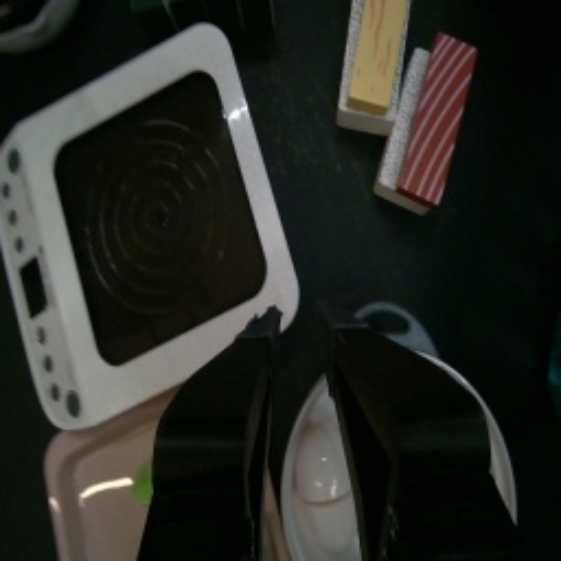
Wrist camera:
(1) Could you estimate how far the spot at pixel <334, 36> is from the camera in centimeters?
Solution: 24.6
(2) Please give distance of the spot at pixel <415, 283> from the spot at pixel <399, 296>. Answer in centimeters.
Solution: 1.2
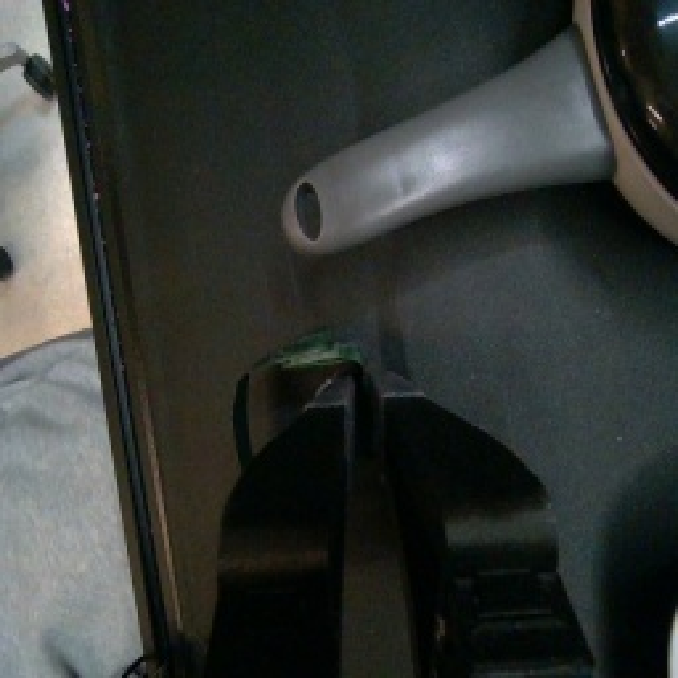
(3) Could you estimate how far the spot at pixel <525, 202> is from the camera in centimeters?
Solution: 14.2
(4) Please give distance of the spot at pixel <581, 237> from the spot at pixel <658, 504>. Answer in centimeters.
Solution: 6.9
